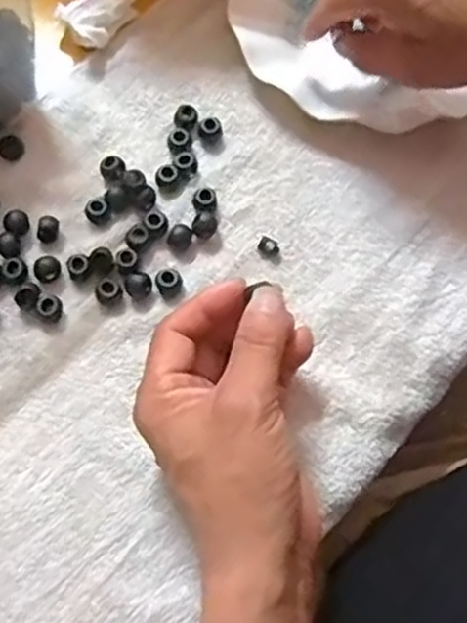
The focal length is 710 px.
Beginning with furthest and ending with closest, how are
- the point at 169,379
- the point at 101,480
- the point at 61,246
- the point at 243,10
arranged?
the point at 243,10 > the point at 61,246 > the point at 101,480 > the point at 169,379

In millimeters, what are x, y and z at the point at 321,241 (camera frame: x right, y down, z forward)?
(52, -42, 429)

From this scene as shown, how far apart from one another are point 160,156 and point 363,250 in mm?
138

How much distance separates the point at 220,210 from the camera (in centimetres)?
43.2

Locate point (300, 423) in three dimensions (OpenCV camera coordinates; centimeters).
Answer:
(3.5, 6.0, 38.9)

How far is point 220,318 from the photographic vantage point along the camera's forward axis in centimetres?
35.1

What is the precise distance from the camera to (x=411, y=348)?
1.335ft

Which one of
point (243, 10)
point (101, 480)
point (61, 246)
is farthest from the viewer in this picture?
point (243, 10)

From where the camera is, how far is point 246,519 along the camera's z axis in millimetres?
298

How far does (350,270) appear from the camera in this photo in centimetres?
42.2

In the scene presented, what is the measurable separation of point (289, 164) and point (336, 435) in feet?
0.556

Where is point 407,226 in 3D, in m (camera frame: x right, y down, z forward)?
(0.103, -0.051, 0.433)

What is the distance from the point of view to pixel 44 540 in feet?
1.173

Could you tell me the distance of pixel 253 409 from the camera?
30.7 centimetres

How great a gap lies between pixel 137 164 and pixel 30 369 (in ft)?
0.469

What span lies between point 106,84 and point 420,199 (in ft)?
0.700

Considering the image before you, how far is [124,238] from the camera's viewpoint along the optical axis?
0.416 meters

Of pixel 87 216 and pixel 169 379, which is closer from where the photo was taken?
pixel 169 379

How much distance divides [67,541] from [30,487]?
3.4 cm

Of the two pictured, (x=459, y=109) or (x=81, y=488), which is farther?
(x=459, y=109)

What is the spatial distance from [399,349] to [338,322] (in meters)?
0.036

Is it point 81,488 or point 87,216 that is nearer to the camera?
point 81,488

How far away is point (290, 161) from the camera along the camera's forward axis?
1.469 ft
